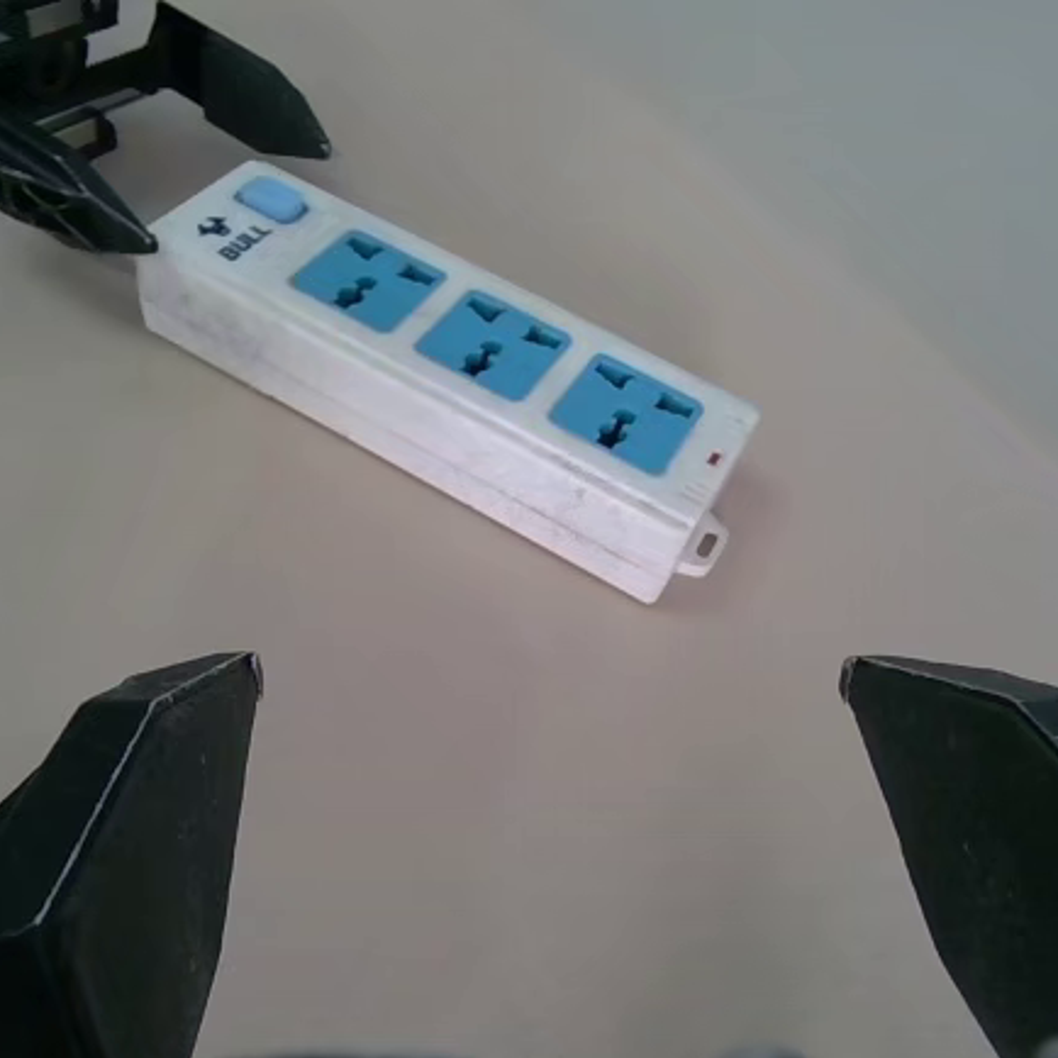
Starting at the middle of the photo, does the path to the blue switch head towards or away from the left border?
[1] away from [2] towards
2
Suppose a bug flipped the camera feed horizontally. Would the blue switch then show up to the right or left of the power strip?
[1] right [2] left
1
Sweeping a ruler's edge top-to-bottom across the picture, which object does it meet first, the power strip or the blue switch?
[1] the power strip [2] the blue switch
2
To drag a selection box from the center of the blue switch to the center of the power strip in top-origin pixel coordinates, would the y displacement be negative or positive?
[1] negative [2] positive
2
